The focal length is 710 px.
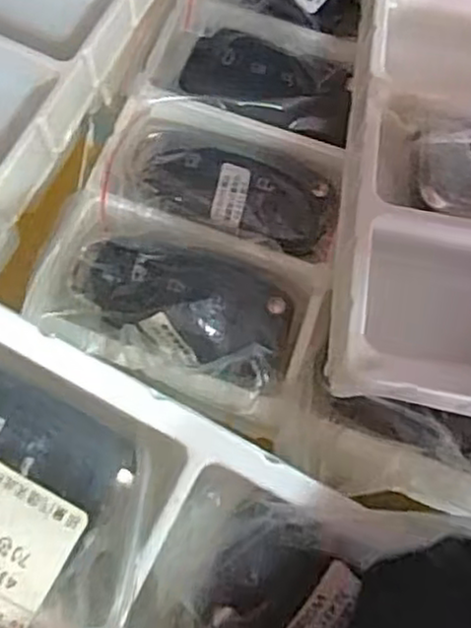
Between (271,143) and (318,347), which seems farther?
(271,143)

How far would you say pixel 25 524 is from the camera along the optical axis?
157 millimetres

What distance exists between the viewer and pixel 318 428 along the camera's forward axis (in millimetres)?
222

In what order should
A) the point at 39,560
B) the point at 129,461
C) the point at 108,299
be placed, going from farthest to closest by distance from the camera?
the point at 108,299 > the point at 129,461 > the point at 39,560

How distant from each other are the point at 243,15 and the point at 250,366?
0.136 m

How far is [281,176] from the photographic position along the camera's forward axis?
25.0 centimetres

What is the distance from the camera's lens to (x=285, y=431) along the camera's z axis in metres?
0.219

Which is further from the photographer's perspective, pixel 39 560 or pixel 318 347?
pixel 318 347

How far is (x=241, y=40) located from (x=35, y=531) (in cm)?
18.6

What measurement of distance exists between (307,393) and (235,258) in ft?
0.166

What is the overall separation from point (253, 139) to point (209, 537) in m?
0.140

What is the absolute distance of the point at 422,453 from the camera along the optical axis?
214 millimetres

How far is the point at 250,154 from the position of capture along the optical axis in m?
0.253

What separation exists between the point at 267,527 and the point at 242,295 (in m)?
0.089

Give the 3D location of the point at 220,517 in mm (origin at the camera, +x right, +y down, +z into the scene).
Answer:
(-4, 46, 177)

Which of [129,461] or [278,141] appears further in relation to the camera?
[278,141]

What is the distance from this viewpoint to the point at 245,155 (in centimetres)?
25.2

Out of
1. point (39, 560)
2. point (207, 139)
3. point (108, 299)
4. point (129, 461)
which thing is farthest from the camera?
point (207, 139)

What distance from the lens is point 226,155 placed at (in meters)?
0.250

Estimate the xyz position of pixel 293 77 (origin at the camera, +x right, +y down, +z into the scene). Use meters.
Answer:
(0.022, -0.088, 0.258)

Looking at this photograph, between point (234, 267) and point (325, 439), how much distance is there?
0.204 feet

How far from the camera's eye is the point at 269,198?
246mm

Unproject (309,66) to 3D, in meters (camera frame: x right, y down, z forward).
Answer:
(0.028, -0.093, 0.258)
